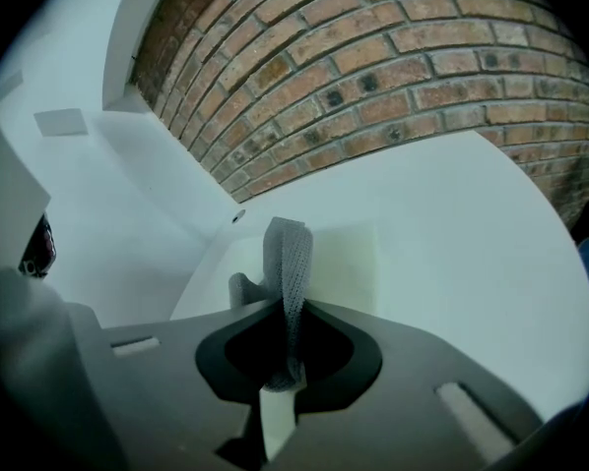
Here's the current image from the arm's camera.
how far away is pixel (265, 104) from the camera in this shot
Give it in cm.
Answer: 27.8 centimeters
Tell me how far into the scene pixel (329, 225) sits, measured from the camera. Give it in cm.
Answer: 25.1 centimeters
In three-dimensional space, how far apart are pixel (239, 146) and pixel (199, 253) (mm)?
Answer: 409 millimeters
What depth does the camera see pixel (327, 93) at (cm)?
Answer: 22.8 centimeters
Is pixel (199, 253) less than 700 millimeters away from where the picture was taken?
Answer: yes
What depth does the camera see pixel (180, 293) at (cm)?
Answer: 43.9 centimeters
